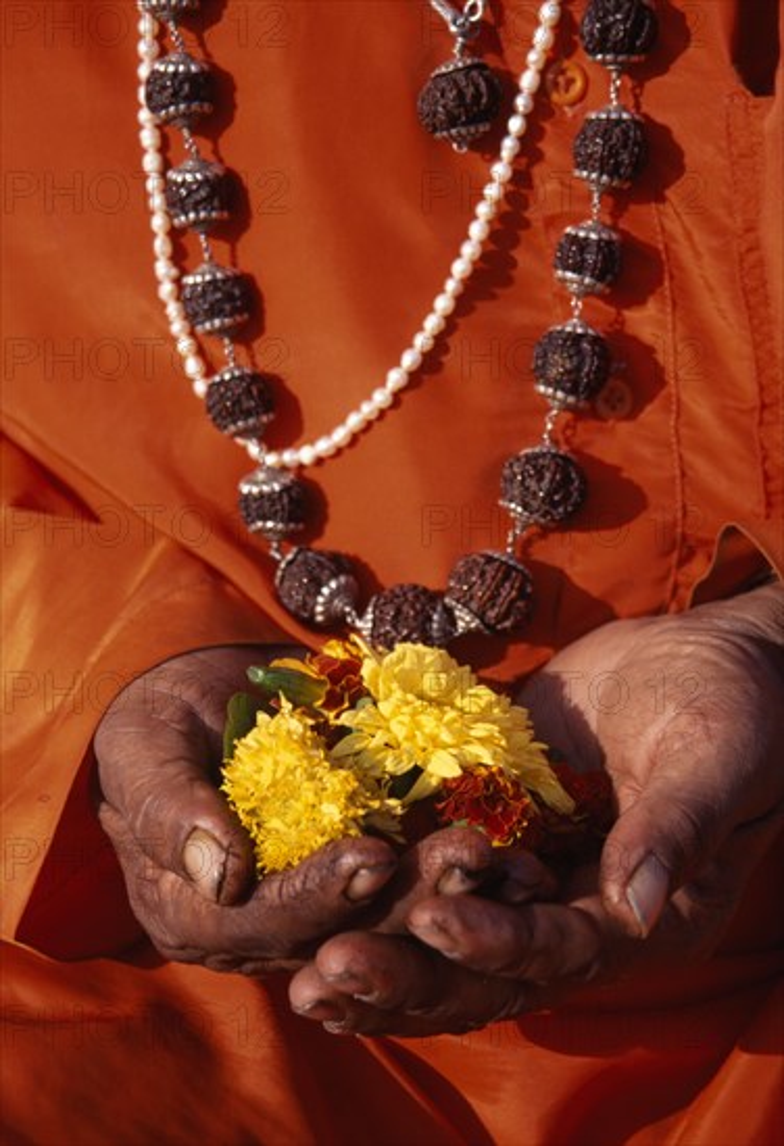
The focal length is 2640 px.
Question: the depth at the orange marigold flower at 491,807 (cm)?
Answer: 69.2 cm

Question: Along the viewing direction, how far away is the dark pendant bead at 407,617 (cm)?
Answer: 79.9 cm

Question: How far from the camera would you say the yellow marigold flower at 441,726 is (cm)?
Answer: 70.5 cm

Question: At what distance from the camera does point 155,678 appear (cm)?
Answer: 76.7 cm

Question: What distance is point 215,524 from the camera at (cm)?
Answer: 82.9 cm

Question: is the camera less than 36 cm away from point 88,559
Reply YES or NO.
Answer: NO

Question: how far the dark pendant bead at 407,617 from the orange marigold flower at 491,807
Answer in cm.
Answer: 11.8 cm

